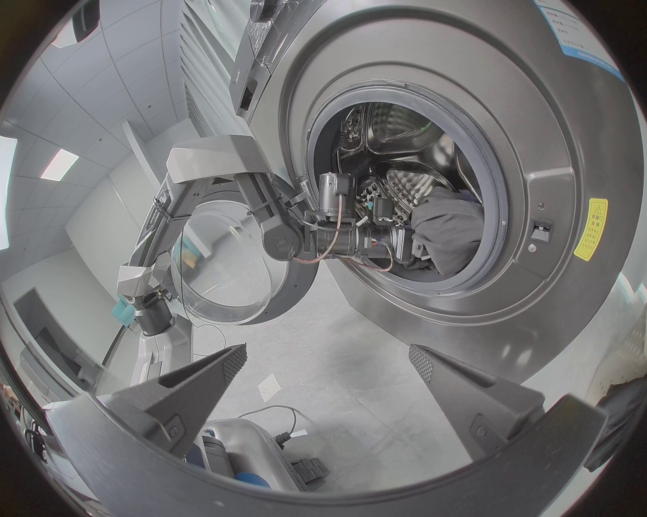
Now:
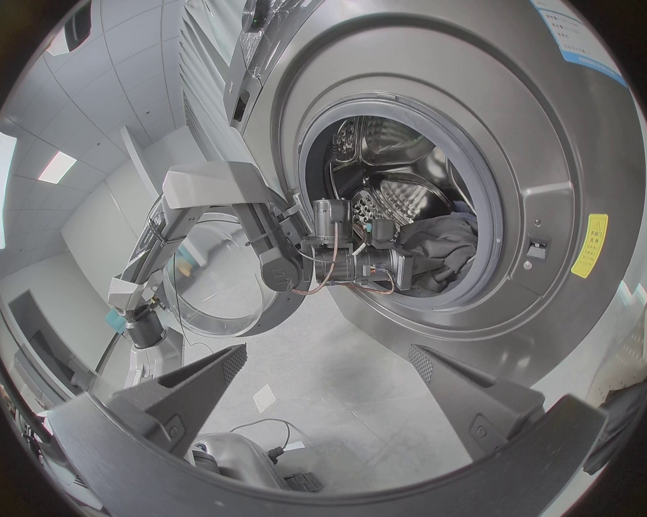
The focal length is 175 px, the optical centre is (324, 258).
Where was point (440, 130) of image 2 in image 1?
[447, 116]
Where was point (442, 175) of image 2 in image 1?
[448, 163]
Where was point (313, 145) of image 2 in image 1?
[322, 132]
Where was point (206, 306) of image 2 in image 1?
[213, 294]
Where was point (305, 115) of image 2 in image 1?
[314, 102]
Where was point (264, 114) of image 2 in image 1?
[272, 102]
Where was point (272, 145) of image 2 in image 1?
[280, 133]
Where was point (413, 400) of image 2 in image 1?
[417, 387]
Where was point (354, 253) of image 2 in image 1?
moved
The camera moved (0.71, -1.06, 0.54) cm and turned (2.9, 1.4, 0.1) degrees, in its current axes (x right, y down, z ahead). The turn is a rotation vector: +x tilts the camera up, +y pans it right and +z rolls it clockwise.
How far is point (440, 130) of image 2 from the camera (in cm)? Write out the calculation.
Same point in image 1: (447, 116)
Lens distortion: too large to triangulate
Estimated depth ≈ 10.1 cm
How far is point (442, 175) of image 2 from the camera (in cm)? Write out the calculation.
Same point in image 1: (448, 163)
Lens distortion: too large to triangulate
Estimated depth ≈ 34.7 cm
